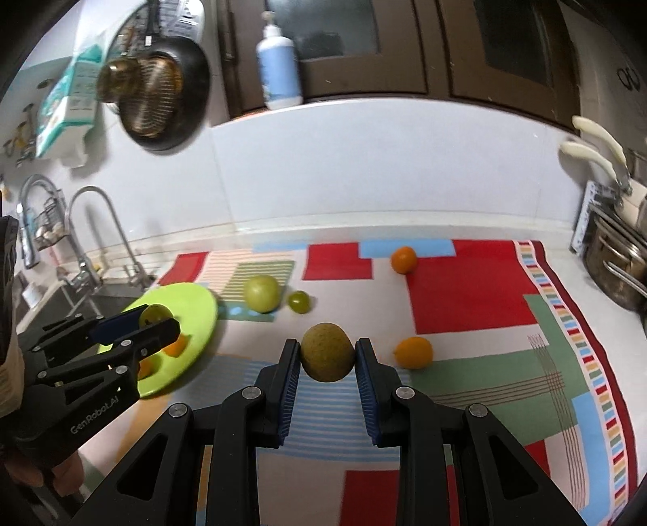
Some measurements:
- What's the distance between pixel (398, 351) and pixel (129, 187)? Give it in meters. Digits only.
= 0.621
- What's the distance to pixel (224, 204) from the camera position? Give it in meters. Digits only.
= 0.426
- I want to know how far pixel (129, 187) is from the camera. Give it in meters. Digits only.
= 0.410
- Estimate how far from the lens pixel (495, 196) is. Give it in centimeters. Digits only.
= 35.0
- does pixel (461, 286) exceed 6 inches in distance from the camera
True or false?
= true
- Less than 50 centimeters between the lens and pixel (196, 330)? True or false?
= true
